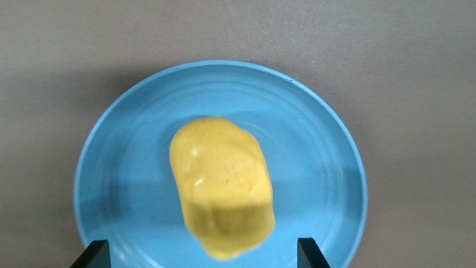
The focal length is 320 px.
The yellow potato measures 5.4 centimeters across.
The true length of the yellow potato, not its pixel size, is 8.7 centimeters.
The straight-line distance between the plate near (127, 199) and the yellow potato near (218, 165) is 9.1 centimeters.
